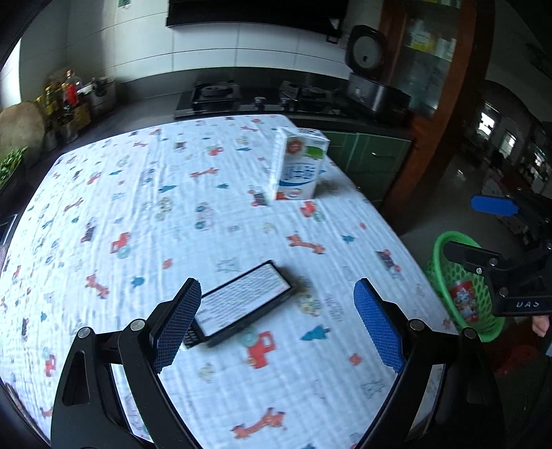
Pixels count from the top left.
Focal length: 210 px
<question>Give me the direct distance from the worktop at (x=172, y=214) to the carton at (x=301, y=165). No need to be exact. Tell me briefly.</question>
<answer>Roughly 200 millimetres.</answer>
<question>camera distance: the carton at (x=301, y=165) less than the basket at (x=448, y=273)? Return a boolean.</question>
<answer>True</answer>
<question>Relative to the camera, is the worktop at (x=172, y=214) nearer than pixel (x=381, y=334)? Return a boolean.</question>
<answer>False</answer>
<question>how far away is pixel (x=306, y=97) from the camera in this shot
No need to be exact. Tell me briefly.</question>
<answer>Approximately 838 millimetres.</answer>
<question>What's the distance to pixel (x=212, y=190) from the camera position? No need to be exact. Tell me briefly.</question>
<answer>Close to 331 millimetres.</answer>
<question>In this picture, how far from the camera is pixel (x=180, y=277)? No need to be exact. Answer in a sentence.</question>
<answer>The camera is 222 millimetres from pixel (x=180, y=277).</answer>
<question>How far is pixel (x=287, y=162) from me, looking through this camera? No need to be exact. Tell me briefly.</question>
<answer>Roughly 287 millimetres.</answer>
<question>what's the gap in depth from pixel (x=185, y=365) to pixel (x=305, y=125)
No need to be exact. Tell me briefly.</question>
<answer>550 millimetres behind.</answer>
